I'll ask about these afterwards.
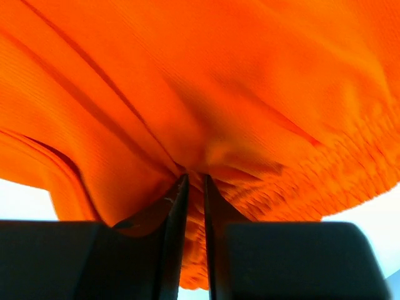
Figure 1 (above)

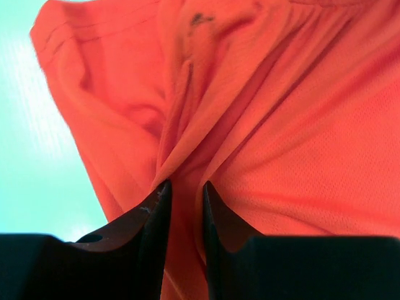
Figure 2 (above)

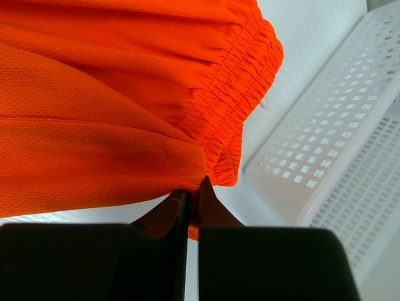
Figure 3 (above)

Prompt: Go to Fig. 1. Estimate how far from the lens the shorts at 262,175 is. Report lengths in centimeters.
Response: The camera's distance to the shorts at 262,175 comes out to 14.1 cm.

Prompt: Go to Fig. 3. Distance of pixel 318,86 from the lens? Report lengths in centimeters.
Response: Looking through the camera, pixel 318,86 is about 27.4 cm away.

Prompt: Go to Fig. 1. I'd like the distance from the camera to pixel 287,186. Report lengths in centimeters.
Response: By my estimate, pixel 287,186 is 14.6 cm from the camera.

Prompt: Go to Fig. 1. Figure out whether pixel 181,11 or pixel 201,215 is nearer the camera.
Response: Of pixel 181,11 and pixel 201,215, the one nearer the lens is pixel 181,11.

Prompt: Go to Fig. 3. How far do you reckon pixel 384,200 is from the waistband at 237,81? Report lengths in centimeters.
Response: Going straight from pixel 384,200 to the waistband at 237,81 covers 34.0 cm.

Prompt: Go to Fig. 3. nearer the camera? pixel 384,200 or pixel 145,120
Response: Checking pixel 384,200 against pixel 145,120, the one with less depth is pixel 145,120.

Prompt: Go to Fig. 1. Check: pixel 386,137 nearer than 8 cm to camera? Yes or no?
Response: no

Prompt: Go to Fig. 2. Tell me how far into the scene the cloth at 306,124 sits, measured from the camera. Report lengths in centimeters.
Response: The distance from the camera to the cloth at 306,124 is 14.5 cm.

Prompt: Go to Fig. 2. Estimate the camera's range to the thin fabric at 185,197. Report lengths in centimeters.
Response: From the lens, the thin fabric at 185,197 is about 15.2 cm away.

